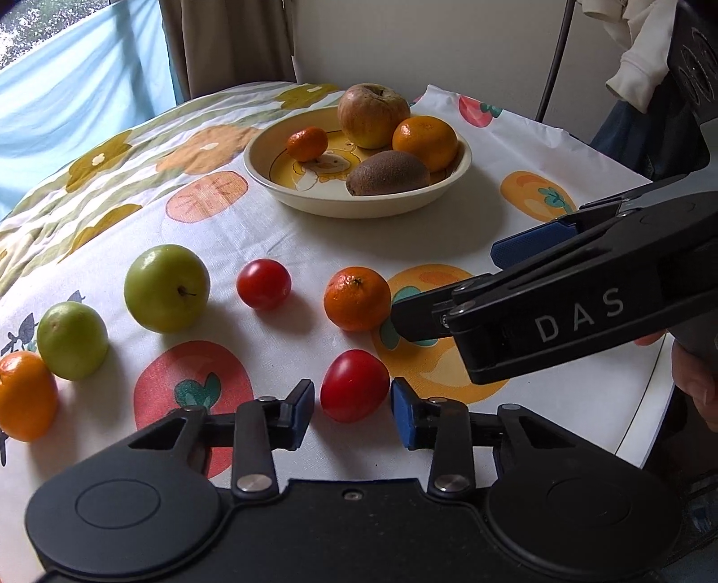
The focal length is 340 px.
What's the grasp width for the red tomato located at (355, 385)?
Approximately 0.027 m
How far off is the red tomato located at (355, 385) from whoever took this picture?
Approximately 0.138 m
Camera-wise, the green fruit located at (168, 280) or the brown apple, which is closer?
The green fruit
